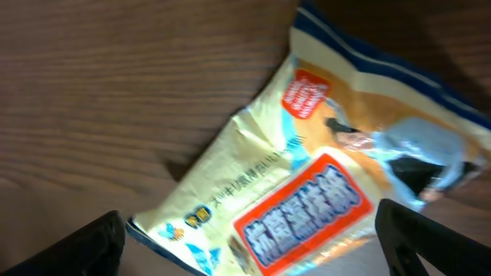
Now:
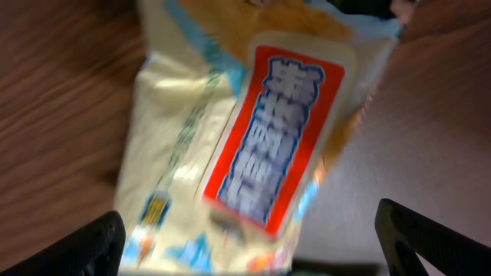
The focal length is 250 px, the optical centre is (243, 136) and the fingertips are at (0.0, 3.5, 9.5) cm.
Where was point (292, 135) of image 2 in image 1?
[316, 224]
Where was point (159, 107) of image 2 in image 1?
[236, 149]
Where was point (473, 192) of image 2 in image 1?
out of view
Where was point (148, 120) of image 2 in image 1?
[225, 154]
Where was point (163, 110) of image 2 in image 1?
[238, 153]
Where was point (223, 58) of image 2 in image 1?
[298, 148]
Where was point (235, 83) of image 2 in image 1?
[295, 162]
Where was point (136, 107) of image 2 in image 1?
[221, 138]
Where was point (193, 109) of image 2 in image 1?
[258, 165]
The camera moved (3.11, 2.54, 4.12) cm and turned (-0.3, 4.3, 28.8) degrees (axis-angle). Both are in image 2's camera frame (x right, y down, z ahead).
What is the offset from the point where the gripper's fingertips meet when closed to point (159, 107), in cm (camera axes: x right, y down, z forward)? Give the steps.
Match in image 1: (236, 149)
Lens distortion: small
Without the rotation = (236, 149) rotated by (0.3, -4.3, -28.8) degrees = (225, 154)
Disparity in x = 225 − 159 = 66 px
Pixels from centre = 225 − 243 = -18 px
Depth = (focal length × move right − pixels from centre × move ahead) / disparity = (250 × 3.11 − (-18) × 4.12) / 66 = (777.5 − (-74.16)) / 66 = 851.66 / 66 = 12.9 cm
Right of the camera = (x − centre x) × depth / focal length = (159 − 243) × 12.9 / 250 = -4.3 cm
Down from the camera = (y − centre y) × depth / focal length = (107 − 136) × 12.9 / 250 = -1.5 cm
From the fingertips = (right, down, depth) − fingertips = (-4.3, -1.5, 12.9) − (0.0, 3.5, 9.5) = (-4.3, -5.0, 3.4) cm
Would closing now pinch that exact spot? no
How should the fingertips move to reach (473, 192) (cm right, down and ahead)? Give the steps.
Match in image 1: out of view, so can't triangulate
Estimated depth ≈ 16.6 cm
Right of the camera ≈ 15.5 cm
Down from the camera ≈ 3.8 cm
From the fingertips = (right, down, depth) − fingertips = (15.5, 3.8, 16.6) − (0.0, 3.5, 9.5) = (15.5, 0.3, 7.1) cm
Would closing now pinch that exact spot? no
